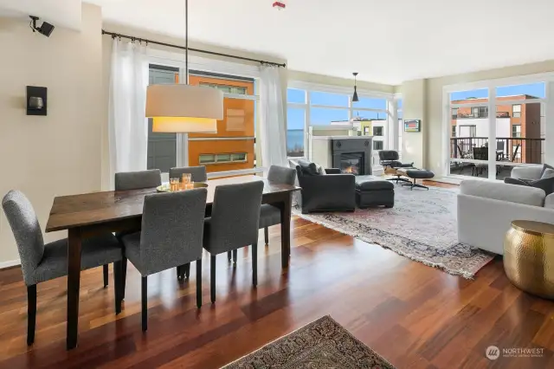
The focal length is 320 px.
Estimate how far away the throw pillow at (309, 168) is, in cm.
504.3
